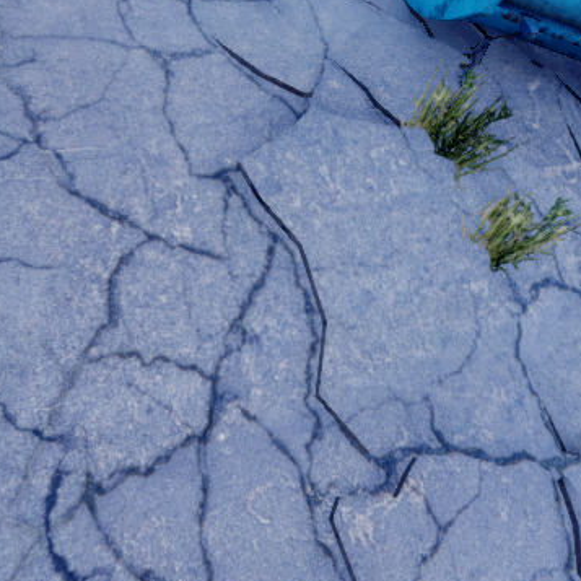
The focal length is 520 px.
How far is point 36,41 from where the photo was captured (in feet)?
8.31

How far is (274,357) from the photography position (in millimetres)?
2279

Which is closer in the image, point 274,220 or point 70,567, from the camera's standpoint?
point 70,567

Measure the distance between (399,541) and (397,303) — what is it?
968 millimetres

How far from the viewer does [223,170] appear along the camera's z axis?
2.58m

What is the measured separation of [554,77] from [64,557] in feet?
14.4

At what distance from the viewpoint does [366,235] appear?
8.61ft

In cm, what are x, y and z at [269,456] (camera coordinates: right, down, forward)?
(-8, 61, 212)

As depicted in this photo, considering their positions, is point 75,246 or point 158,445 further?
point 75,246

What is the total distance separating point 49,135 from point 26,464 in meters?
1.38

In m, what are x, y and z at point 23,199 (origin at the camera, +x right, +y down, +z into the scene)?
(-1.12, -0.40, 2.20)

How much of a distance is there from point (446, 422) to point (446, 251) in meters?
0.89

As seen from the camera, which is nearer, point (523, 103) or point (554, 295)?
point (554, 295)

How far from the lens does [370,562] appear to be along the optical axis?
2.03 metres

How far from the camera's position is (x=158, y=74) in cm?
270

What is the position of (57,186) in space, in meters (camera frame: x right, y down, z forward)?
(-1.02, -0.47, 2.27)

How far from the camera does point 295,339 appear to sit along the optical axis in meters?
2.34

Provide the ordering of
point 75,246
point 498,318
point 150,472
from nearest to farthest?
point 150,472 < point 75,246 < point 498,318

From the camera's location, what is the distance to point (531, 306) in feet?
9.40

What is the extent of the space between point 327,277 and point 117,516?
1.22 m

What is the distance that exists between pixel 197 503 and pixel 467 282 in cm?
169

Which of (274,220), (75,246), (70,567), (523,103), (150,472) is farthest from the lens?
(523,103)

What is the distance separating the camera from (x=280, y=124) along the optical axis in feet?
9.29
